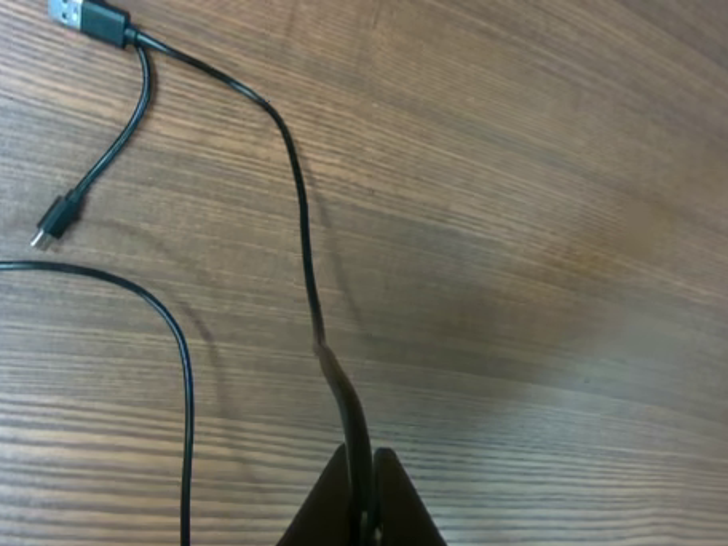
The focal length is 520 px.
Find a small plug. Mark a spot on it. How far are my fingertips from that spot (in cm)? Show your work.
Where the fingertips would meet: pixel (366, 471), depth ≈ 9.5 cm
Small plug: pixel (63, 213), depth ≈ 21.3 cm
Forward = object depth - fingertip depth = 21.3 - 9.5 = 11.8 cm
Right of the fingertips ≈ -12.7 cm
Down from the fingertips ≈ -6.5 cm
Distance = sqrt(forward^2 + right^2 + down^2) = sqrt(11.8^2 + (-12.7)^2 + (-6.5)^2) = 18.5 cm
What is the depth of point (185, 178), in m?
0.231
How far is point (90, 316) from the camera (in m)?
0.226
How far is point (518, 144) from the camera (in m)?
0.294
